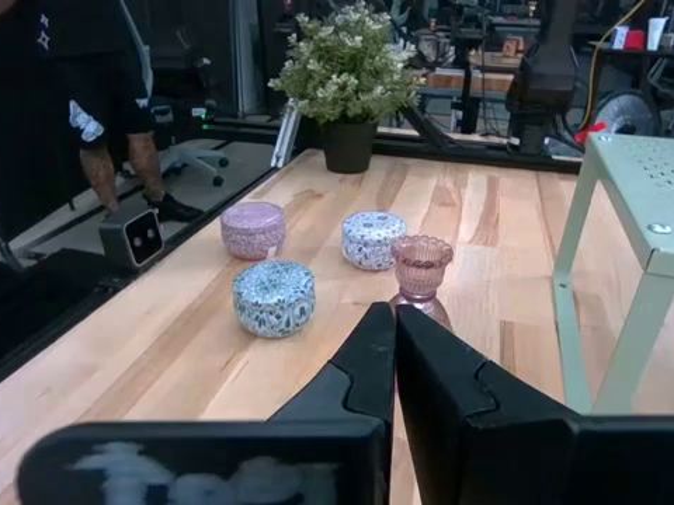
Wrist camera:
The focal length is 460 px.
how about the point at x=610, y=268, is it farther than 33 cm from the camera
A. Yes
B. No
A.
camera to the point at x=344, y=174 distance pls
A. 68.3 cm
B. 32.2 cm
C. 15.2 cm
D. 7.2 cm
A.
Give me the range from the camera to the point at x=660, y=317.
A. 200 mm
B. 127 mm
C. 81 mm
A.
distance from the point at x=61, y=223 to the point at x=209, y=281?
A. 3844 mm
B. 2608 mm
B.
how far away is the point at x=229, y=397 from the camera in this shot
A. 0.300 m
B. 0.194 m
A.
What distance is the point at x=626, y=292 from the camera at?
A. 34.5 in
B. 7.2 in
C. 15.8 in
C.
